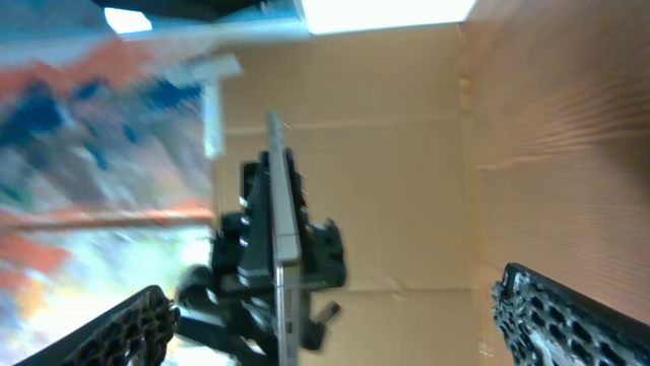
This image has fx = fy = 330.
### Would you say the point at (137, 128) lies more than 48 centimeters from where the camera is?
Yes

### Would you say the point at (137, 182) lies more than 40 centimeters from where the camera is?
Yes

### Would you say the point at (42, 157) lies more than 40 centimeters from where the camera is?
Yes

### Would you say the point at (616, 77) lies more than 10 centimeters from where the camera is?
Yes

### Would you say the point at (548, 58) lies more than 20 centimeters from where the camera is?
Yes

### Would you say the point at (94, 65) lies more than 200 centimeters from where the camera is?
No

